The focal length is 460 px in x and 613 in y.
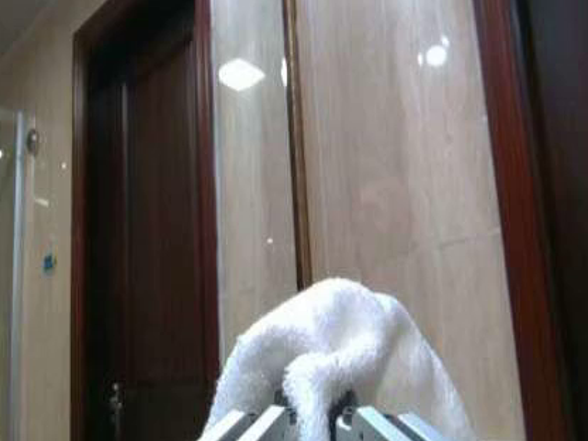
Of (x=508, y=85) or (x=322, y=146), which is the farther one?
(x=322, y=146)

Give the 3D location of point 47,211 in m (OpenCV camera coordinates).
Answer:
(-0.939, -0.025, 1.741)

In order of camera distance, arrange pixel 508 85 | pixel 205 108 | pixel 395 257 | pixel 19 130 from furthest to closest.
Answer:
pixel 19 130
pixel 205 108
pixel 395 257
pixel 508 85

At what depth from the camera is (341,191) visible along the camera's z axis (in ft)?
3.444

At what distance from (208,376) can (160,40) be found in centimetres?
84.4

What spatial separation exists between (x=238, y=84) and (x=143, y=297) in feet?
1.887

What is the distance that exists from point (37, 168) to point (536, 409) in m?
1.826

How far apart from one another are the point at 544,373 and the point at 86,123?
5.036 feet

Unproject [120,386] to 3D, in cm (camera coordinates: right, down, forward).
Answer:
(-54.4, 39.2, 142.0)

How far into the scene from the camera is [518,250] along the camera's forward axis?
0.793 meters

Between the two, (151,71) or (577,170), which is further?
(151,71)

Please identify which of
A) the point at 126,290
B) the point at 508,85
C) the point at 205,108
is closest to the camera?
the point at 508,85

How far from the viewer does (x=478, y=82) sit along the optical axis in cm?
90.3

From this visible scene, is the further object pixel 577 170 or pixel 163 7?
pixel 163 7

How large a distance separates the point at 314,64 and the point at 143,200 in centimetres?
66.8

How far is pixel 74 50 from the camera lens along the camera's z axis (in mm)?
1671

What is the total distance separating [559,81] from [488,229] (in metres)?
0.259

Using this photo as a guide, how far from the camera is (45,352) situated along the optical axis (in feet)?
5.382

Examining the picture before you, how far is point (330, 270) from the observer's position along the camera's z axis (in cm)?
103.0

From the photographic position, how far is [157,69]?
59.22 inches

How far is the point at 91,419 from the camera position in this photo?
4.794 ft

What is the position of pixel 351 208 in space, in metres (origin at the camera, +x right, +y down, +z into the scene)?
(0.128, -0.019, 1.029)

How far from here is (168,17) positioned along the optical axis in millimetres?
1499
